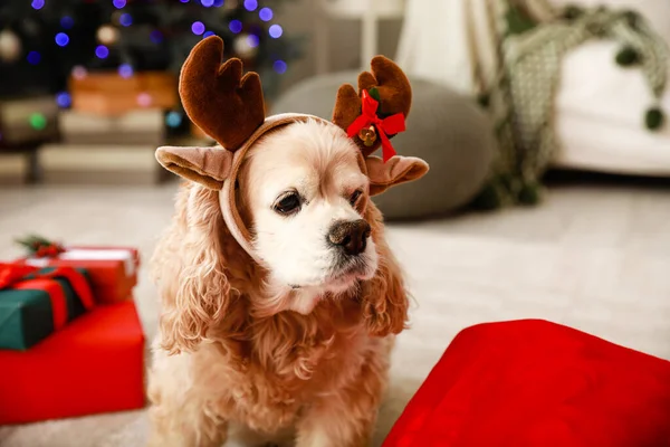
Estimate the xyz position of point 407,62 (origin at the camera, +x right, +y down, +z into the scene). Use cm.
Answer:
(38, -84, 359)

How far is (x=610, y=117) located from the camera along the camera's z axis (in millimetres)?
3160

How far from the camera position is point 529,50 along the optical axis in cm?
328

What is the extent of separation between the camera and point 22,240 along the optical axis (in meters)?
1.54

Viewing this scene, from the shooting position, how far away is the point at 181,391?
3.52ft

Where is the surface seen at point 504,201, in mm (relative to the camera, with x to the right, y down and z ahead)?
(744, -96, 3021)

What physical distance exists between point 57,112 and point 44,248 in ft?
7.55

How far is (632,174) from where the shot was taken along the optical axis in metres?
3.68

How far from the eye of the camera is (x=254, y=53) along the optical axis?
10.9ft

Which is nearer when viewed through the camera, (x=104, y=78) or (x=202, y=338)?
(x=202, y=338)

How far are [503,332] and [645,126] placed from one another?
2.36 m

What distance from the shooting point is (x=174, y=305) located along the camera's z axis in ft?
3.42

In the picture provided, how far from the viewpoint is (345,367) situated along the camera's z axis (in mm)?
1077

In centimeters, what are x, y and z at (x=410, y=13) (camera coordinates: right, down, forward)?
(39, -109, 357)

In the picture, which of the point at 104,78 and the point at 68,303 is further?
the point at 104,78

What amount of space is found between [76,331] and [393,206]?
1497 mm

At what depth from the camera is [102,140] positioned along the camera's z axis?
130 inches

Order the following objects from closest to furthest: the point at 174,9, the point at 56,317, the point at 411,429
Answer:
the point at 411,429 < the point at 56,317 < the point at 174,9

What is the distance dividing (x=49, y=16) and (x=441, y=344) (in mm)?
2424

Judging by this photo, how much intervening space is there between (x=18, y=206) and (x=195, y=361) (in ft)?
7.06

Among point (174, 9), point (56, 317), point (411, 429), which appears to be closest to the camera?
point (411, 429)

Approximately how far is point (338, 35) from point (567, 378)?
12.8ft

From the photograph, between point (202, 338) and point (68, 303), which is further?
point (68, 303)
